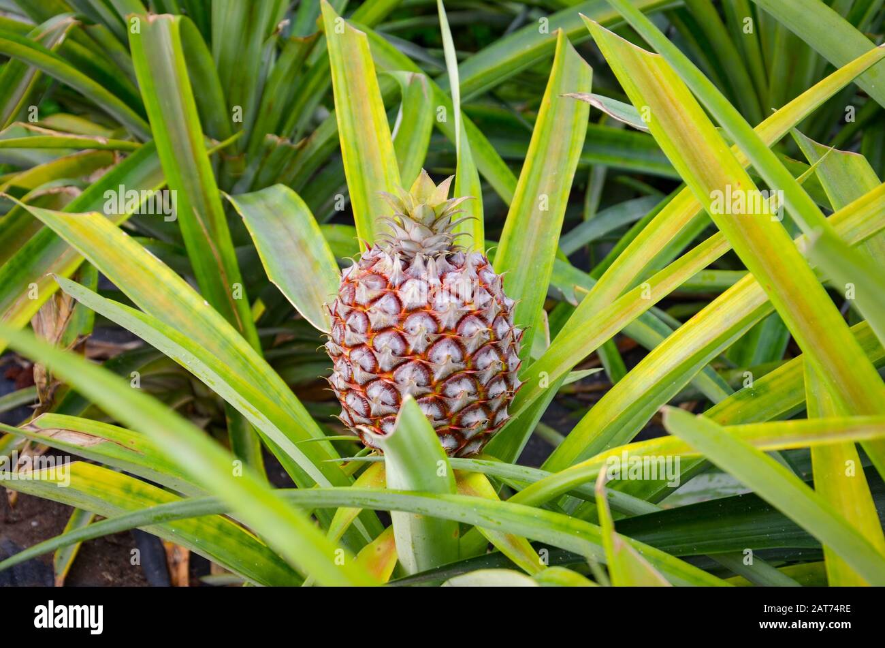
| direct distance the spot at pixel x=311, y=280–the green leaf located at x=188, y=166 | 16.1 cm |
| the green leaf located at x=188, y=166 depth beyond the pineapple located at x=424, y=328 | 21.6 cm |
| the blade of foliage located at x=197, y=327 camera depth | 73.3 cm |
